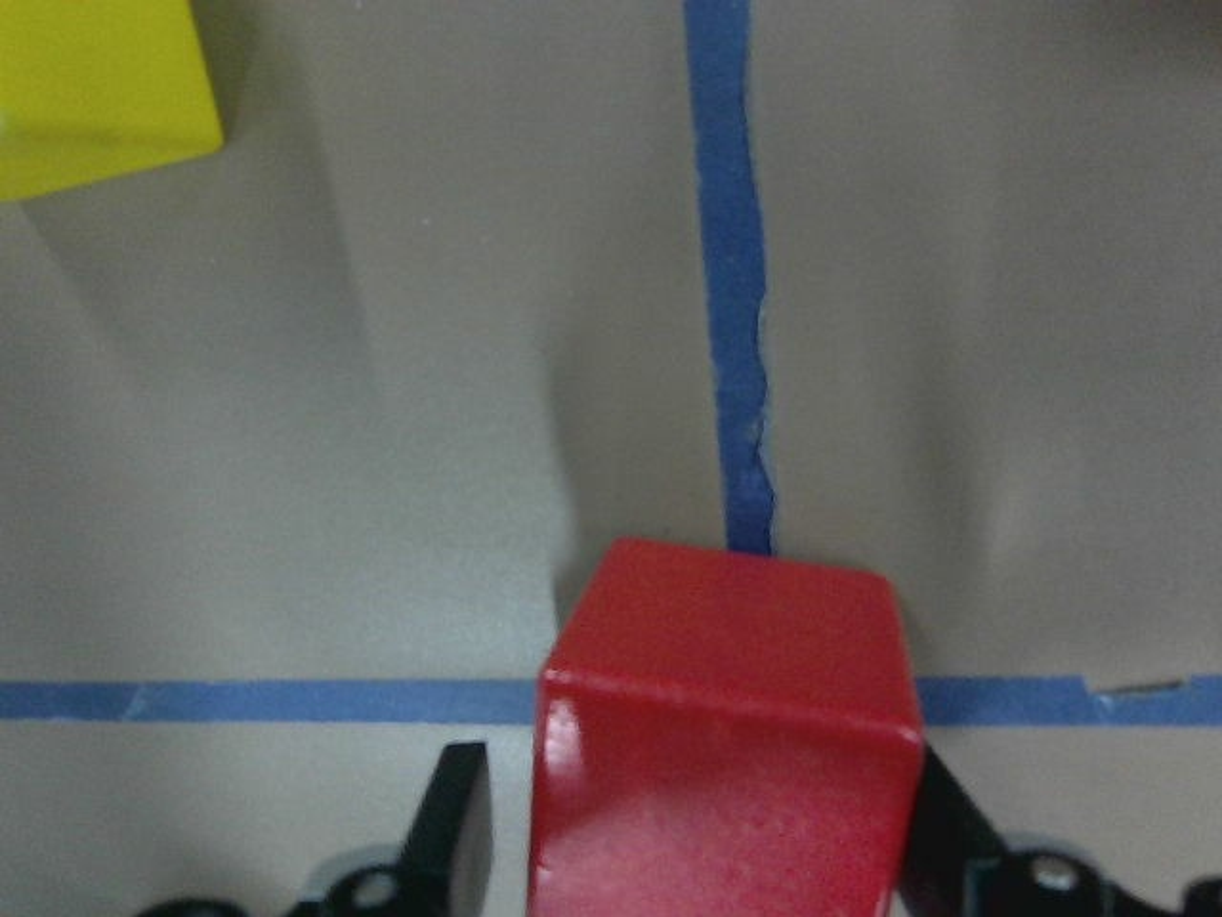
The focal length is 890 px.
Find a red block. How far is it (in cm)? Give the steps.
Pixel: (720, 738)
Endpoints: (536, 726), (922, 739)
Size in pixels = √((922 - 536)² + (739 - 726)²) = 386 px
Real size ≈ 5.0 cm
Depth = focal length · real size / size in pixels = 890 · 5.0 / 386 = 11.5 cm
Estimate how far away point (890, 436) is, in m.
0.147
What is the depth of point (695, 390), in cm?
15.2
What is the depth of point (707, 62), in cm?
13.7
